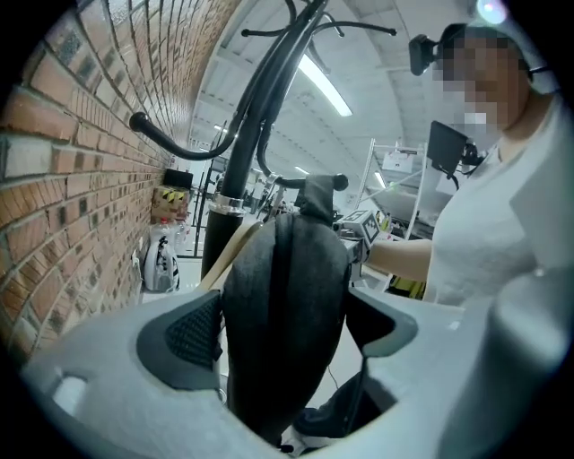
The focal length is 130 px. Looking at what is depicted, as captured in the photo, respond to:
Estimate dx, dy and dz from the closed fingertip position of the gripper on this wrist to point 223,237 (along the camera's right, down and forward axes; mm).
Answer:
(-94, -41, 62)

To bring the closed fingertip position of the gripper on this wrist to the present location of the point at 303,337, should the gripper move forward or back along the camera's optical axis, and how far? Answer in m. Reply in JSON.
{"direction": "back", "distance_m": 0.035}

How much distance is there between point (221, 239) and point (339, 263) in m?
0.152

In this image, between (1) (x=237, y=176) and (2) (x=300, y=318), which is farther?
(1) (x=237, y=176)

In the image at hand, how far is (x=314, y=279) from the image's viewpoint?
83 millimetres

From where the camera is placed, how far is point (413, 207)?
4.130ft

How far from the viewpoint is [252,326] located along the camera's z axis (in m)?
0.077

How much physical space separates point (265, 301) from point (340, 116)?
10.066 ft

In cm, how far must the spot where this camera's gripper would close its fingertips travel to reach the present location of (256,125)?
20.4

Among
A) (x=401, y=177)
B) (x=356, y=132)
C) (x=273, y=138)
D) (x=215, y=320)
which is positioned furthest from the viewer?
(x=273, y=138)

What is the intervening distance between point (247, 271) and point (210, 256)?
0.125m

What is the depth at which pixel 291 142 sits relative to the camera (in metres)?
3.801

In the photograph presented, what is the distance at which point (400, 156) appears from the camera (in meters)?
1.055

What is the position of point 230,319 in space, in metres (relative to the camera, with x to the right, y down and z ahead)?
(-0.038, 0.062, 0.077)

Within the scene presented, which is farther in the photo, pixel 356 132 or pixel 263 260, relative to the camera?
pixel 356 132

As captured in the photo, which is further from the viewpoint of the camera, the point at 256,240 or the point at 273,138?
the point at 273,138

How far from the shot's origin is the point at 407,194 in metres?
1.039

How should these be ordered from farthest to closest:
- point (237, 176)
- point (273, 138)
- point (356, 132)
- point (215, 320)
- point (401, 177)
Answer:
1. point (273, 138)
2. point (356, 132)
3. point (401, 177)
4. point (237, 176)
5. point (215, 320)

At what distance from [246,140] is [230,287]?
17.4 centimetres

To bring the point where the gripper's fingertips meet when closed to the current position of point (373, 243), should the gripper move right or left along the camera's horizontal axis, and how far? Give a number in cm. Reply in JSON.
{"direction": "right", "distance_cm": 18.2}

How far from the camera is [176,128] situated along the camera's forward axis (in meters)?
1.253

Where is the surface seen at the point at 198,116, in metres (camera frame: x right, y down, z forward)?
(-2.695, -3.388, 2.969)

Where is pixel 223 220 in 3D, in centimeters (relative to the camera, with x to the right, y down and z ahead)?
(-8.3, -1.1, 16.8)

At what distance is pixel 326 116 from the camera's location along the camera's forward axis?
2170 millimetres

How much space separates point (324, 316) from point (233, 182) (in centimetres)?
17.7

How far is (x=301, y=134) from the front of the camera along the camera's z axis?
3.136m

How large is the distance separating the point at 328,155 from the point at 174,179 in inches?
157.19
